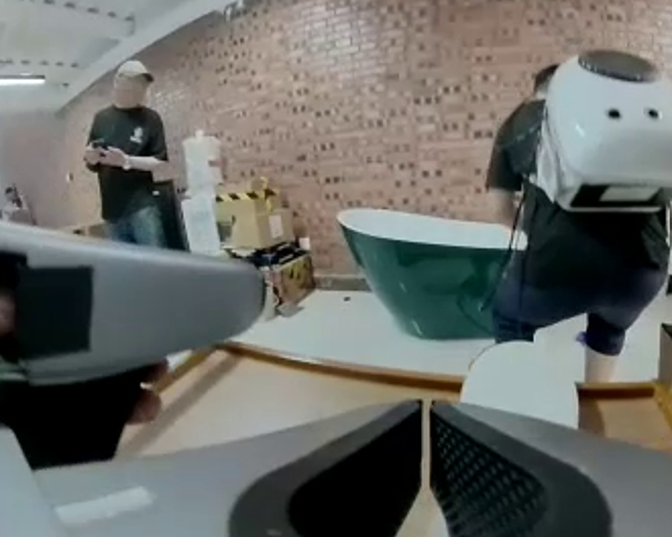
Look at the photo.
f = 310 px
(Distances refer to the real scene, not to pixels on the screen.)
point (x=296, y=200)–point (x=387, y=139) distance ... 0.86 m.
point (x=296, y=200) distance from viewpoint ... 2.42 m.
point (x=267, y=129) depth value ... 2.33 m.
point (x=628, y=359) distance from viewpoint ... 1.01 m.
